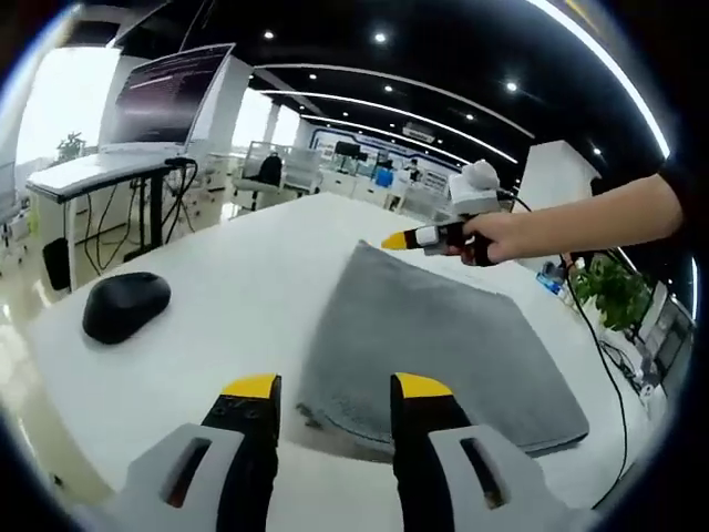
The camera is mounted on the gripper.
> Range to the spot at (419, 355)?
0.22 meters
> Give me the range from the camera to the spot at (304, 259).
0.36 meters
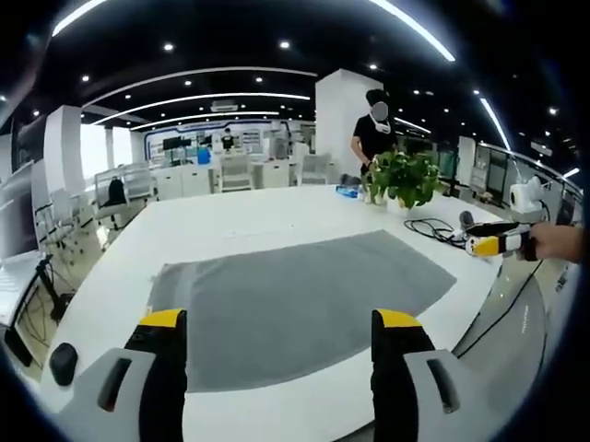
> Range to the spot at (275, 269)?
0.45 meters
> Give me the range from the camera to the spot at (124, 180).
2.02 meters
